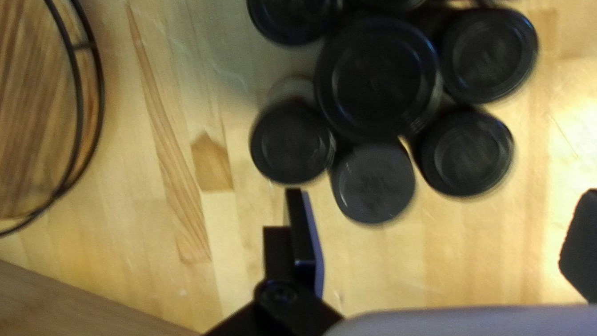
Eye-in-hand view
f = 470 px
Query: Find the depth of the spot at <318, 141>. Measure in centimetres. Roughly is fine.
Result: Roughly 24 centimetres from the viewpoint.
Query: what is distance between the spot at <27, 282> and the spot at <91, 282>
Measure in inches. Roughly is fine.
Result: Somewhere around 2 inches.
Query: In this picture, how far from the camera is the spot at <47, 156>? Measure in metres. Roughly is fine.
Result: Approximately 0.33 metres.
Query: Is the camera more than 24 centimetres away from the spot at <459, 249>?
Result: yes
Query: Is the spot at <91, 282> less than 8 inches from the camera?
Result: no
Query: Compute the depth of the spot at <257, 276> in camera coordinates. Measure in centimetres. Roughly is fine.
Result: Roughly 39 centimetres from the viewpoint.
